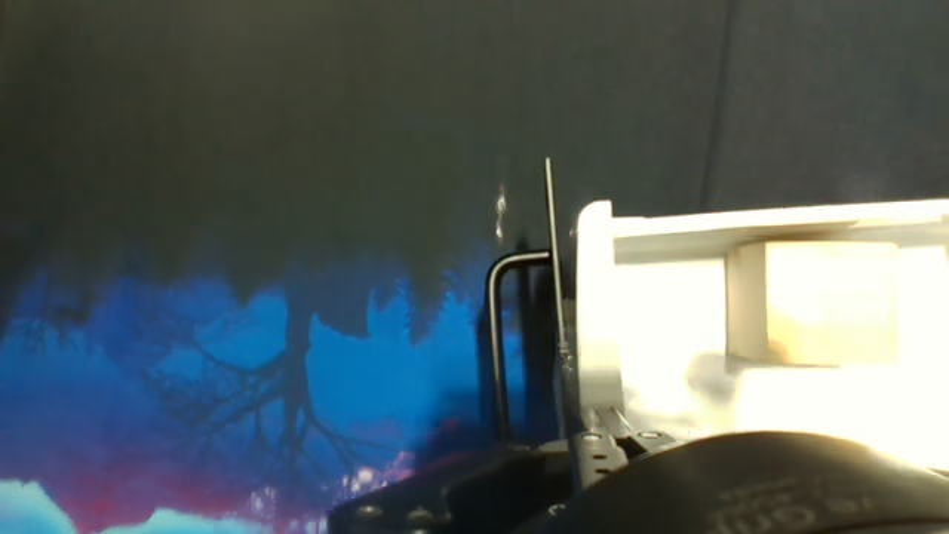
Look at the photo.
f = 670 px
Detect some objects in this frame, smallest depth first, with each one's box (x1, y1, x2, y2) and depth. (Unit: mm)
1. wooden block: [727, 242, 899, 366]; 257 mm
2. white box: [577, 199, 949, 470]; 306 mm
3. black metal handle: [486, 249, 552, 442]; 398 mm

